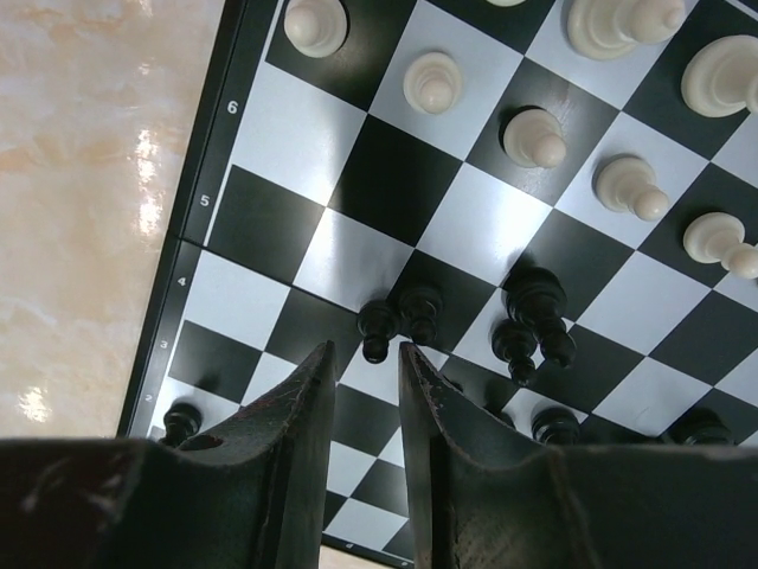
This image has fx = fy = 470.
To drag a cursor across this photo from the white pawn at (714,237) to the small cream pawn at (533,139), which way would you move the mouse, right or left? left
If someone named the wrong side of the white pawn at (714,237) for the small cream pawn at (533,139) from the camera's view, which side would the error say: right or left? right
